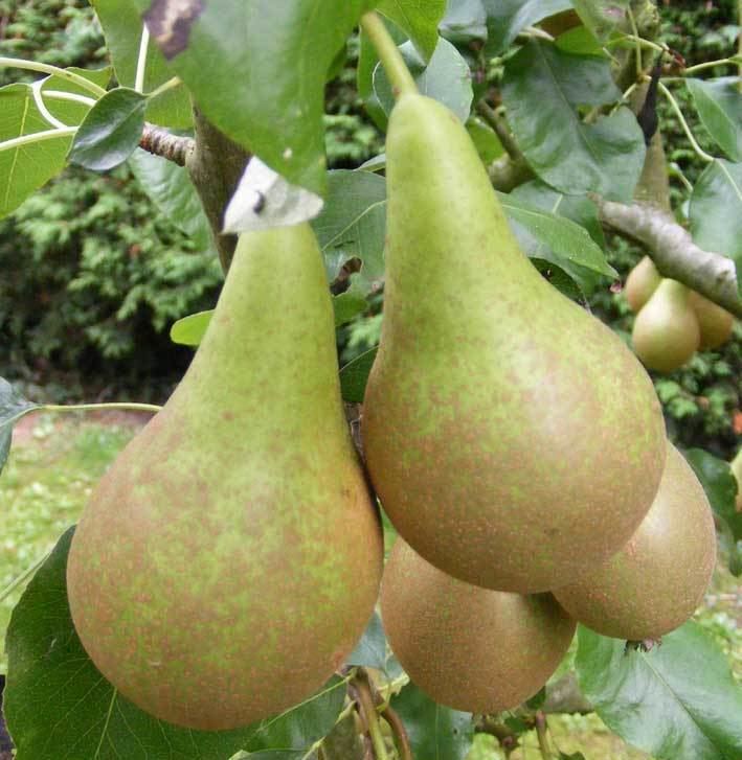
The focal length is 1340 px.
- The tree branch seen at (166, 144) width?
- 0.007 metres
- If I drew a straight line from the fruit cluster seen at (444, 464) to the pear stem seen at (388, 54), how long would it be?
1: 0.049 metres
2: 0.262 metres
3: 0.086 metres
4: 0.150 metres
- 3
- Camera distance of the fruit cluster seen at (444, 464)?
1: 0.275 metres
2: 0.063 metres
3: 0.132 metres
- 1
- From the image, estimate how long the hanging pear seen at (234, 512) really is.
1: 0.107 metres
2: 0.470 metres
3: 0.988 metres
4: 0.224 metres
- 1
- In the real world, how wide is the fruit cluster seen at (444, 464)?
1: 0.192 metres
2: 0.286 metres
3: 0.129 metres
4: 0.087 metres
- 3
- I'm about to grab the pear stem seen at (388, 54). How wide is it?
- 0.004 metres
